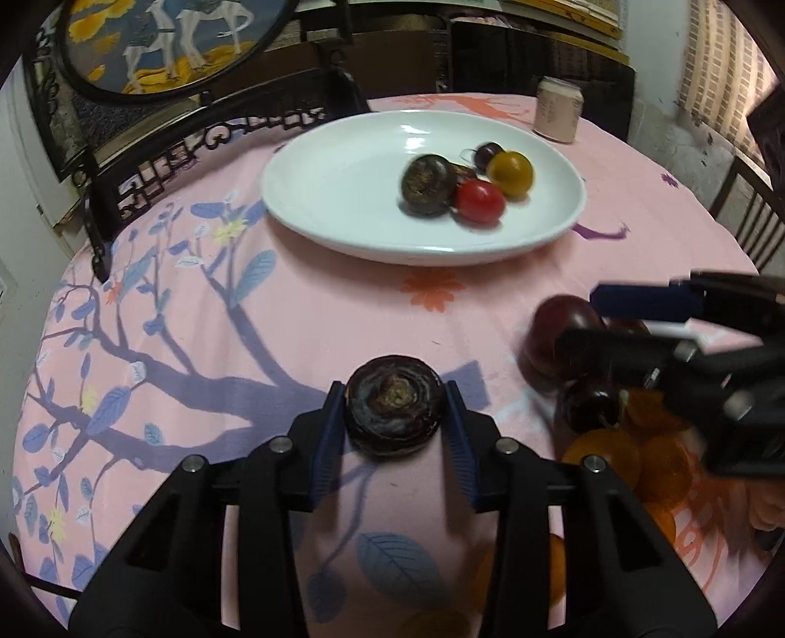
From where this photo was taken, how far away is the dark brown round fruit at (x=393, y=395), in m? 0.109m
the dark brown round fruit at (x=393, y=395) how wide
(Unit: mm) 37mm
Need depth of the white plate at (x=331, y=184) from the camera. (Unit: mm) 239mm
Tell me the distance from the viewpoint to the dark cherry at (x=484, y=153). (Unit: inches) 8.9in
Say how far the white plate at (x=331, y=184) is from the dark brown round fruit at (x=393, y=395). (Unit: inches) 7.8in
